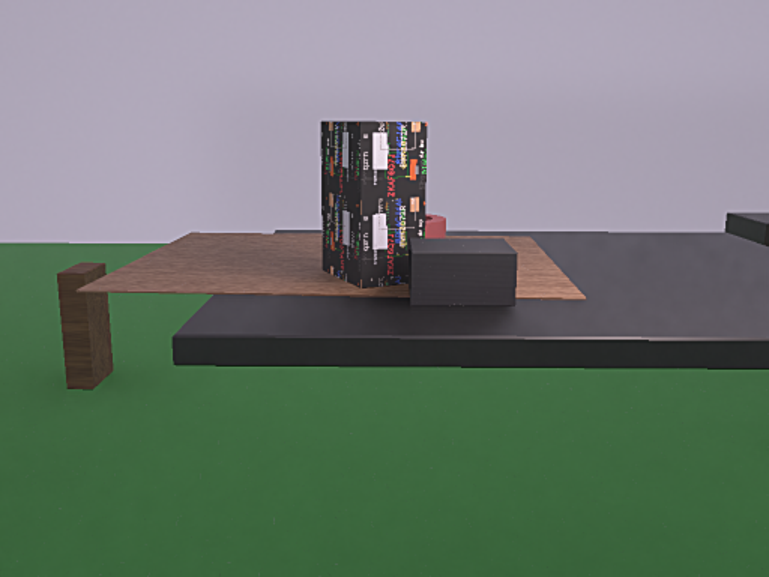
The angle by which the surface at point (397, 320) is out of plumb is 90 deg.
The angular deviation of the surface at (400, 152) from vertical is 0 deg.
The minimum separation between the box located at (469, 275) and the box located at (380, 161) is 1.2 centimeters.
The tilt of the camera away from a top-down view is 77 deg.
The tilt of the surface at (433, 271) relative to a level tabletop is 90 deg.
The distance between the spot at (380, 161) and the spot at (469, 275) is 15.8 centimeters.
